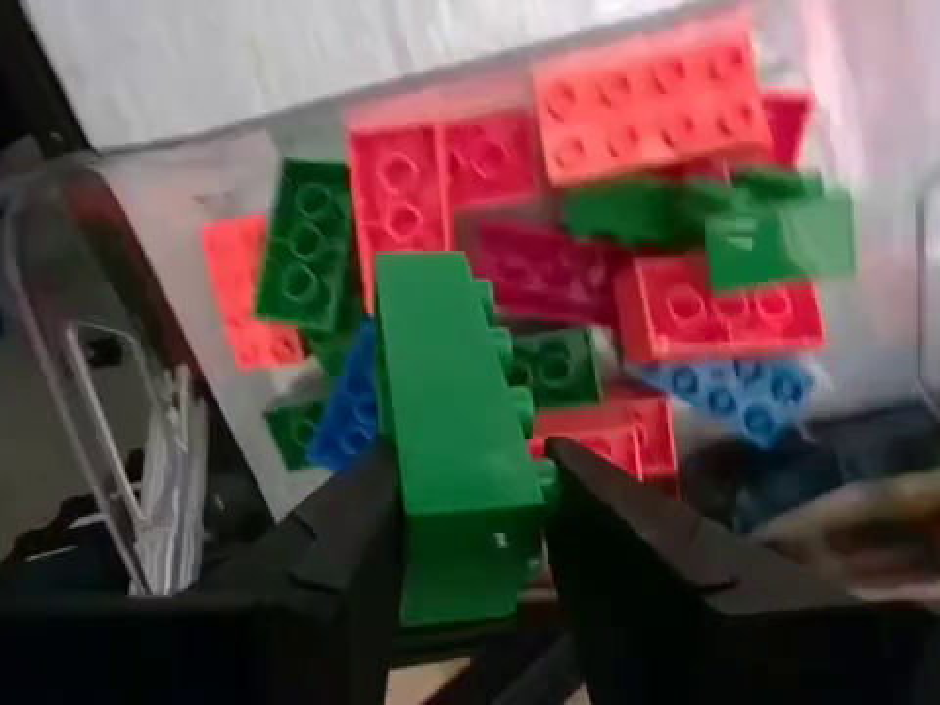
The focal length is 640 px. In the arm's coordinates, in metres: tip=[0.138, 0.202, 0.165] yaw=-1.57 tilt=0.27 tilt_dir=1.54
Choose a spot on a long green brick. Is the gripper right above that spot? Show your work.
Long green brick: at (453, 423)
Going straight down, the gripper lands at: (484, 463)
Gap right in the picture ≈ -0.003 m
Gap up in the picture ≈ 0.012 m
Picture right, in the arm's axes = (cos(yaw), sin(yaw)) = (cos(-1.57), sin(-1.57)) = (0.001, -1.000)
Picture up, in the arm's axes = (-sin(yaw), cos(yaw)) = (1.000, 0.001)
Move = gap right · picture right + gap up · picture up = -0.003 · (0.001, -1.000) + 0.012 · (1.000, 0.001) = (0.012, 0.003) m
Target = tip + move = (0.138, 0.202) + (0.012, 0.003) = (0.150, 0.205) m
Distance to move = √(0.012² + 0.003²) = 0.012 m
Lined up (within 0.02 m)? 0.012 < 0.02, so yes
